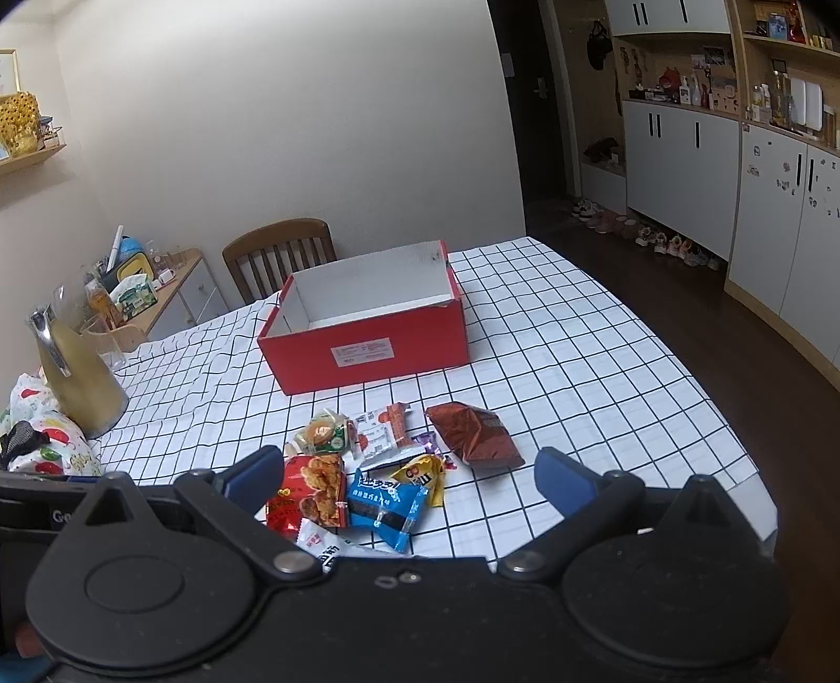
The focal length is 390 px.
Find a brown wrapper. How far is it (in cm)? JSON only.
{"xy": [473, 432], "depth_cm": 36.9}
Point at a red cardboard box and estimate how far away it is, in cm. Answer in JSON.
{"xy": [383, 292], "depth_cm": 69.3}
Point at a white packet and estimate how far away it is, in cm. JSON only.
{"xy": [319, 541], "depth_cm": 33.6}
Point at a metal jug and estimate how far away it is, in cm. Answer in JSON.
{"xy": [92, 397], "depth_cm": 56.8}
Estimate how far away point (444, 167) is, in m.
1.335
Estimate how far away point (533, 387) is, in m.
0.477
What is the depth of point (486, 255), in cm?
79.8
